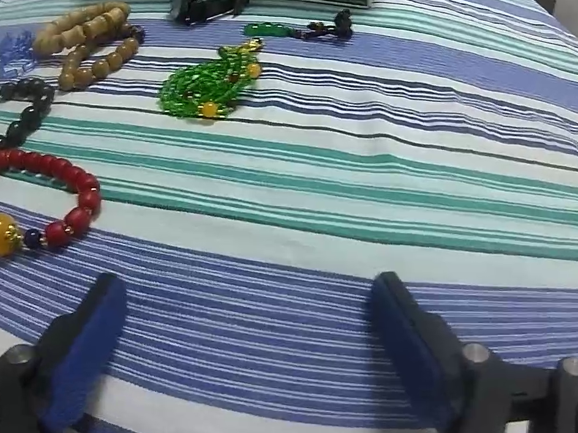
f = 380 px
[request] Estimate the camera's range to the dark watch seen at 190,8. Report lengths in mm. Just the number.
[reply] 260
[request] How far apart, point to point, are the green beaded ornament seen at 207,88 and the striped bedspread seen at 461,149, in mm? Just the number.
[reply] 132
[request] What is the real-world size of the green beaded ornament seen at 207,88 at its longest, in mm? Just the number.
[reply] 54
